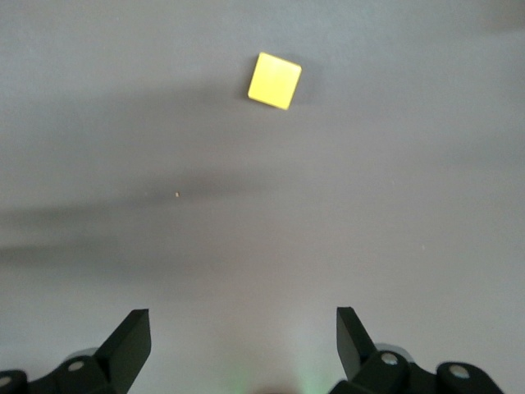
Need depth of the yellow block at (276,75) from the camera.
roughly 35.5 cm
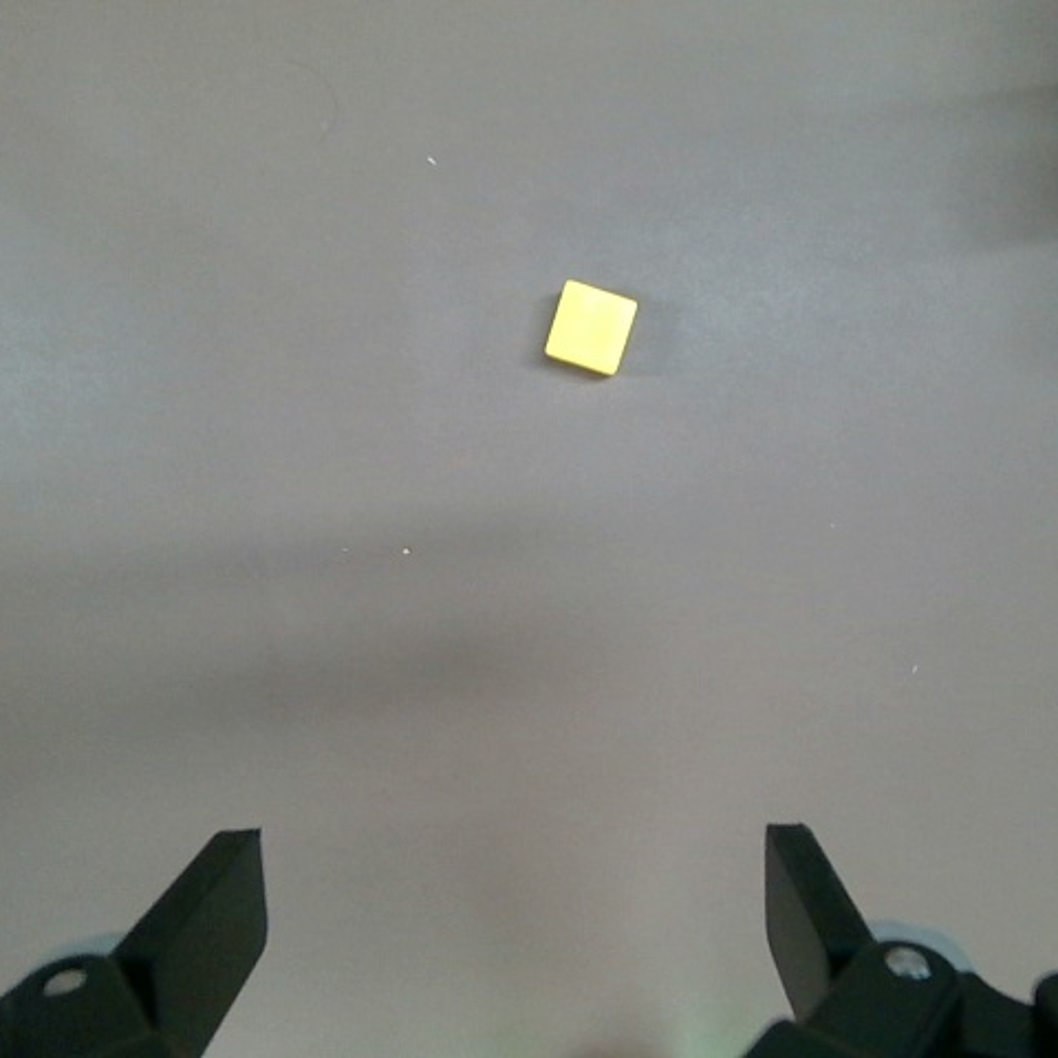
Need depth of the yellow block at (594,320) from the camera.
roughly 56.0 cm
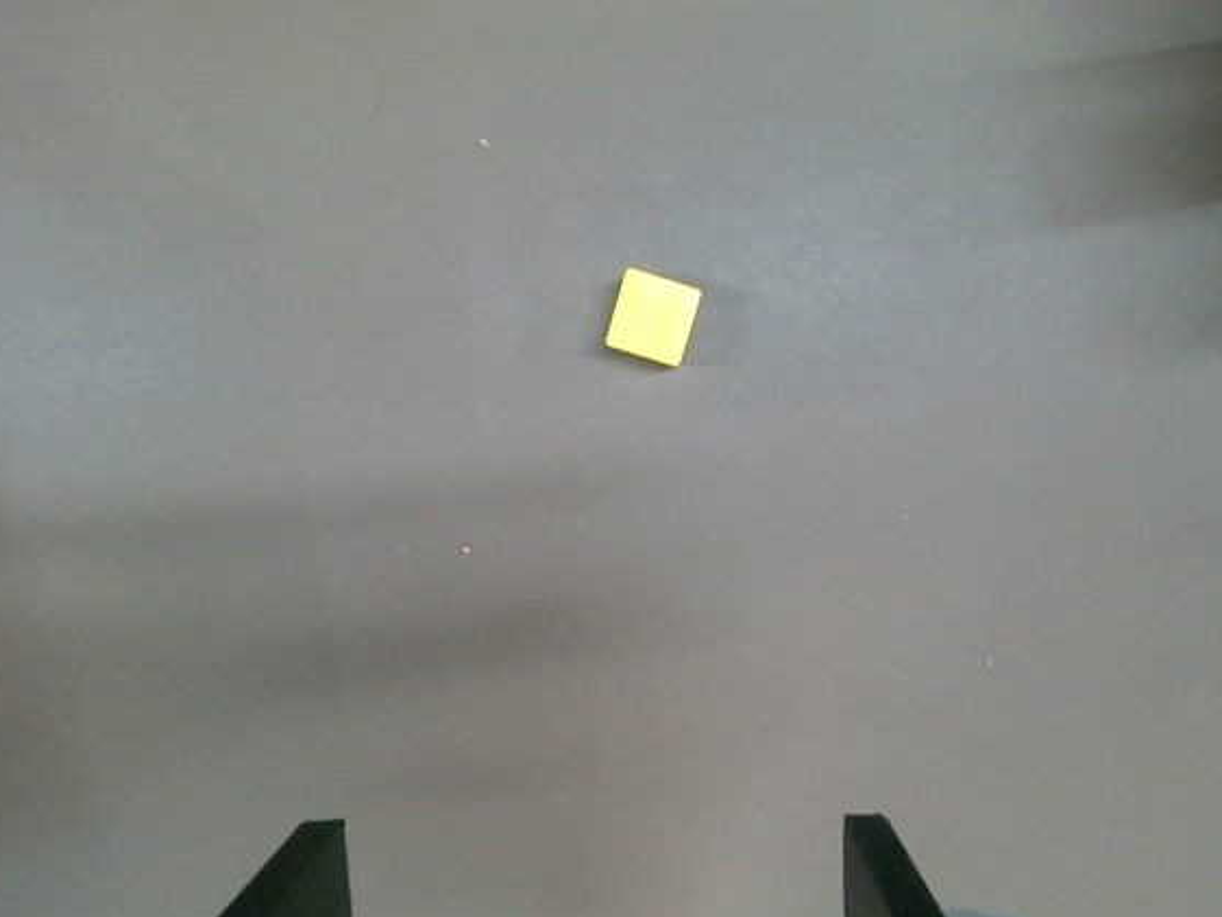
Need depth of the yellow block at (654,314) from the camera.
roughly 53.0 cm
